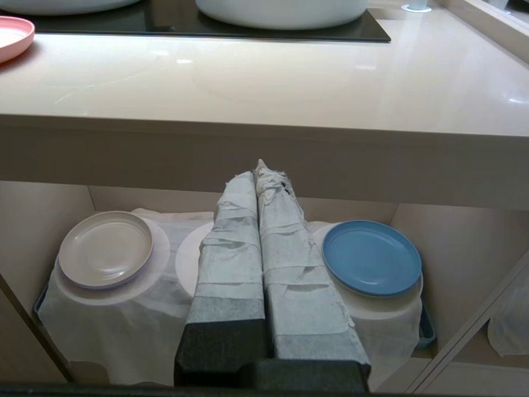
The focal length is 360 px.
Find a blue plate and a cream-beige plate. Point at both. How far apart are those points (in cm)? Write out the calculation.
Blue plate: at (371, 257), depth ≈ 74.2 cm
Cream-beige plate: at (104, 257), depth ≈ 74.2 cm
Difference in the image plane ≈ 55.5 cm
Depth difference = 74.2 - 74.2 = 0.0 cm
Total distance = sqrt(difference in the image plane^2 + depth difference^2) = sqrt(55.5^2 + 0.0^2) = 55.5 cm
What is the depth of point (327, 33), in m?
0.57
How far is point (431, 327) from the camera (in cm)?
66.9
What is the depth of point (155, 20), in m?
0.62
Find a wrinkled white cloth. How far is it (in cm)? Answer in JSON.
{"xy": [120, 320], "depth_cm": 67.3}
